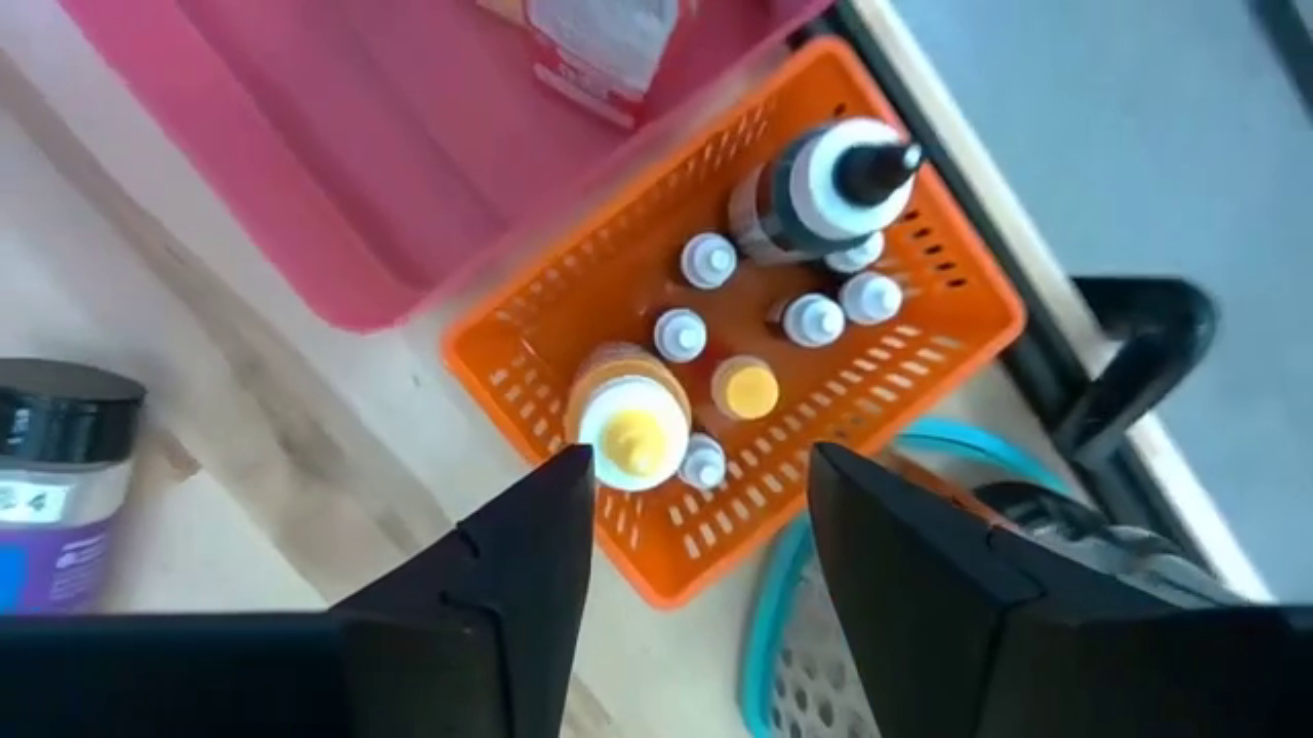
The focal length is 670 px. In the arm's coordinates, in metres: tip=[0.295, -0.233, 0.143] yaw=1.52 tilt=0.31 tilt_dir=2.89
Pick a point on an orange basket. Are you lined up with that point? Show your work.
Orange basket: pixel (934, 339)
Spot straight below the gripper: (683, 433)
Gap right in the picture ≈ 0.095 m
Gap up in the picture ≈ 0.022 m
Picture right, in the arm's axes = (cos(yaw), sin(yaw)) = (cos(1.52), sin(1.52)) = (0.051, 0.999)
Picture up, in the arm's axes = (-sin(yaw), cos(yaw)) = (-0.999, 0.051)
Move = gap right · picture right + gap up · picture up = 0.095 · (0.051, 0.999) + 0.022 · (-0.999, 0.051) = (-0.017, 0.096) m
Target = tip + move = (0.295, -0.233) + (-0.017, 0.096) = (0.278, -0.137) m
Length of the move = √((-0.017)² + 0.096²) = 0.097 m
Lined up (within 0.02 m)? 0.097 ≥ 0.02, so no
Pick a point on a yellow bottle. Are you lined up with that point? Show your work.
Yellow bottle: pixel (632, 419)
Spot straight below the gripper: (683, 433)
Gap right in the picture ≈ -0.012 m
Gap up in the picture ≈ 0.003 m
Picture right, in the arm's axes = (cos(yaw), sin(yaw)) = (cos(1.52), sin(1.52)) = (0.051, 0.999)
Picture up, in the arm's axes = (-sin(yaw), cos(yaw)) = (-0.999, 0.051)
Move = gap right · picture right + gap up · picture up = -0.012 · (0.051, 0.999) + 0.003 · (-0.999, 0.051) = (-0.004, -0.012) m
Target = tip + move = (0.295, -0.233) + (-0.004, -0.012) = (0.291, -0.245) m
Length of the move = √((-0.004)² + (-0.012)²) = 0.013 m
Lined up (within 0.02 m)? 0.013 < 0.02, so yes
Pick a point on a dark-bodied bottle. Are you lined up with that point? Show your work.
Dark-bodied bottle: pixel (811, 187)
Spot straight below the gripper: (683, 433)
Gap right in the picture ≈ 0.031 m
Gap up in the picture ≈ 0.060 m
Picture right, in the arm's axes = (cos(yaw), sin(yaw)) = (cos(1.52), sin(1.52)) = (0.051, 0.999)
Picture up, in the arm's axes = (-sin(yaw), cos(yaw)) = (-0.999, 0.051)
Move = gap right · picture right + gap up · picture up = 0.031 · (0.051, 0.999) + 0.060 · (-0.999, 0.051) = (-0.058, 0.034) m
Target = tip + move = (0.295, -0.233) + (-0.058, 0.034) = (0.237, -0.199) m
Length of the move = √((-0.058)² + 0.034²) = 0.067 m
Lined up (within 0.02 m)? 0.067 ≥ 0.02, so no
